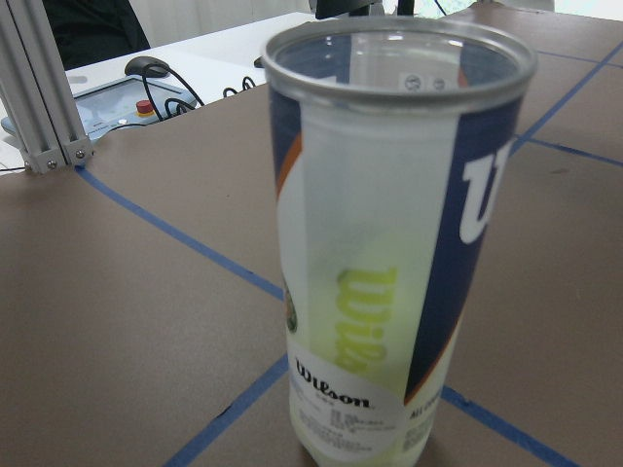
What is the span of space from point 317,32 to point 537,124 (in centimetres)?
54.7

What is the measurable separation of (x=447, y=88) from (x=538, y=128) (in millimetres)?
500

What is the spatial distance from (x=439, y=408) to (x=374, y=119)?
0.221 m

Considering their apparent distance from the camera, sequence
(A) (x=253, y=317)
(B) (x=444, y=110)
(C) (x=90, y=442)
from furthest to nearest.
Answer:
(A) (x=253, y=317)
(C) (x=90, y=442)
(B) (x=444, y=110)

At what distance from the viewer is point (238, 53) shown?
1.259 m

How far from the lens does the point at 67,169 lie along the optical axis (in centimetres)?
51.1

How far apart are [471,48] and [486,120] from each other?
0.179ft

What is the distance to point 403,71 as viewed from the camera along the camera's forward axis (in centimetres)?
16.1

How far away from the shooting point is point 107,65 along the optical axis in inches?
46.18

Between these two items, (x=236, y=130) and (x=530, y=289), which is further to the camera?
(x=236, y=130)

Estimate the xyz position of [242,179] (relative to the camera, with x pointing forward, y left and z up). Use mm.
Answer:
(493, 75, 61)

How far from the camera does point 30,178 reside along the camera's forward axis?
499 mm

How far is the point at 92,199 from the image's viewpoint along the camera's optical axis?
46.3 cm

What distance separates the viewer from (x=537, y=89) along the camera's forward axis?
703mm

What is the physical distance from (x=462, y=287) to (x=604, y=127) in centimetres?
57.2

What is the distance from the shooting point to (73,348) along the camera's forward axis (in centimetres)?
31.2

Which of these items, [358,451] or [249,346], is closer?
[358,451]

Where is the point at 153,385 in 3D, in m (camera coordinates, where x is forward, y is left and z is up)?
(0.287, 0.101, -0.096)

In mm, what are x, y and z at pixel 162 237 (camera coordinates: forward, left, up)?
(411, 136, -2)

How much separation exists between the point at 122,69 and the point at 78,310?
3.237 ft

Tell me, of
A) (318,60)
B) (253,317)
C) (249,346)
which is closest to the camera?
(318,60)

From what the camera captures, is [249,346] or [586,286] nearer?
[249,346]

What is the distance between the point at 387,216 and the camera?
0.121 metres
